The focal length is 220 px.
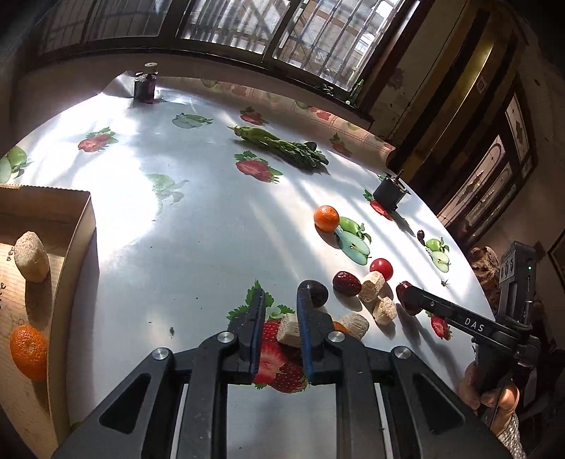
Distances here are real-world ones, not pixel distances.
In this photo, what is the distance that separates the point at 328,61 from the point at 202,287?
144.2 centimetres

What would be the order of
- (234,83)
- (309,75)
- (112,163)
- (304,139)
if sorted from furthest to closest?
1. (309,75)
2. (234,83)
3. (304,139)
4. (112,163)

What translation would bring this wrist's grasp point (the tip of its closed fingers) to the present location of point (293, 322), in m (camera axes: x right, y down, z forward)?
(0.009, 0.026, 0.018)

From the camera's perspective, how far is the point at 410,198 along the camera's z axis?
0.521 meters

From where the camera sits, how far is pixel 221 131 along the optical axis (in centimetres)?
36.9

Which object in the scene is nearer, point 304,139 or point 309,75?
point 304,139

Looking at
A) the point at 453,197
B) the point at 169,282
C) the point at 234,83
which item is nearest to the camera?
the point at 169,282

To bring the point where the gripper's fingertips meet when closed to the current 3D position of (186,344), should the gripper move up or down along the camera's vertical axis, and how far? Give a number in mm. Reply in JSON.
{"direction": "down", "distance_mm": 39}

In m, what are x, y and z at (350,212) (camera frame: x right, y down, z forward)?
(0.113, -0.042, 0.344)

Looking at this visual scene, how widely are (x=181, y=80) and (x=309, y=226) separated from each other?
1.766 feet

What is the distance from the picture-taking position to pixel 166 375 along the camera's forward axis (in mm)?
51

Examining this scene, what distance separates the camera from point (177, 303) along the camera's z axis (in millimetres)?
143

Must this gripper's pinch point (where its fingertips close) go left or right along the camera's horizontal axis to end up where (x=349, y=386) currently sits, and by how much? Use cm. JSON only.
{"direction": "right", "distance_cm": 2.0}

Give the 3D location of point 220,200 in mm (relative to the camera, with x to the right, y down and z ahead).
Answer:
(-69, -43, 237)

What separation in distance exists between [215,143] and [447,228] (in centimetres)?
329.8

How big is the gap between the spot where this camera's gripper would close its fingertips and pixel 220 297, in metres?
0.058

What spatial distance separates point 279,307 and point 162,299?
0.096 meters

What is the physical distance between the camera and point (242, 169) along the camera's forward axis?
30.0 centimetres

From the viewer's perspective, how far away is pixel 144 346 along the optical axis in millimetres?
111

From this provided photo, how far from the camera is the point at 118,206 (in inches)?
6.79

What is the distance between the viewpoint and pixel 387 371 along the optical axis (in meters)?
0.060

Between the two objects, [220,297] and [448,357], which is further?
[448,357]

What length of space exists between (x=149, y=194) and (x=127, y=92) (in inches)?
17.44

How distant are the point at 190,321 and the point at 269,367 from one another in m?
0.067

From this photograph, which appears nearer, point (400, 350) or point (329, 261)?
point (400, 350)

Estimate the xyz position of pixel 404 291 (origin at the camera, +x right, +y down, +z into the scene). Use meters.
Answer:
(0.141, 0.061, 0.216)

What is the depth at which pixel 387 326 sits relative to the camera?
0.683 feet
